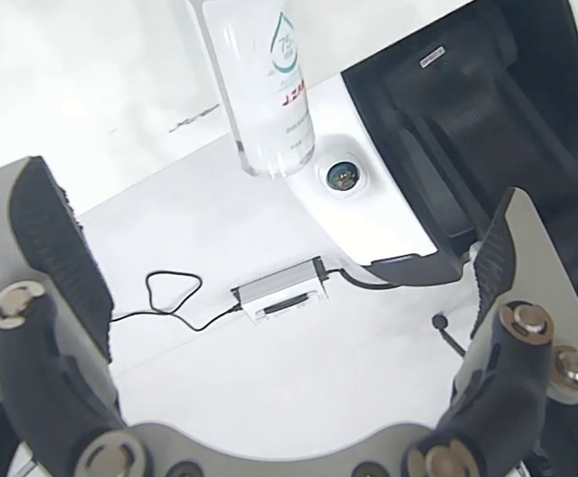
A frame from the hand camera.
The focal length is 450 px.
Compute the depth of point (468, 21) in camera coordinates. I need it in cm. 64.2 cm.
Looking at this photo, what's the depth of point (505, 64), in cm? 66.0 cm.
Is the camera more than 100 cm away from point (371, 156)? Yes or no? No.
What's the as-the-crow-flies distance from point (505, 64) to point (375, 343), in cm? 124.8 cm.
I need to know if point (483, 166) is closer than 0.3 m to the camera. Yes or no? No.
